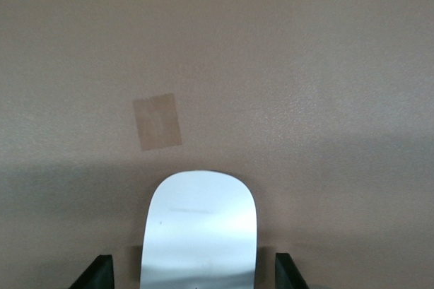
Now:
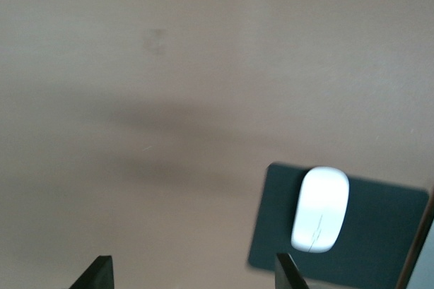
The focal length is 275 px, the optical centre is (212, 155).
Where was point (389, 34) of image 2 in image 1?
out of view
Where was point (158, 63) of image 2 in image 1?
[172, 167]
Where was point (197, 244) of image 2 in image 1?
out of view
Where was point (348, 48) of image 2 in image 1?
out of view
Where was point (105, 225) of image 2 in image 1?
out of view
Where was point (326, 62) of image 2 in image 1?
out of view
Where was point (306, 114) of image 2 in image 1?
out of view
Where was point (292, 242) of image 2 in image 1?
out of view
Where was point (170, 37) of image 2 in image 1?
[188, 109]
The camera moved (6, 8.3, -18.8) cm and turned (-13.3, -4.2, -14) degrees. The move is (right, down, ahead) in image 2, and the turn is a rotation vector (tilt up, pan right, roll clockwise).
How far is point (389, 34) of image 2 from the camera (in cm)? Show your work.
Same point in image 1: out of view, so can't triangulate
Depth by eye ≈ 30.8 cm
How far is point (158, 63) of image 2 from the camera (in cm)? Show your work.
Same point in image 1: (172, 167)
Lens distortion: small
With the camera's turn undone = (172, 167) rotated by (13.3, 4.2, 14) degrees = (198, 96)
Shift in x = 198 - 158 = 40 px
Pixels from centre = 198 - 212 = -14 px
Depth = (focal length × move right - pixels from centre × move ahead) / shift = (275 × 6 - (-14) × (-18.8)) / 40 = (1650 - 263.2) / 40 = 1386.8 / 40 = 34.7 cm
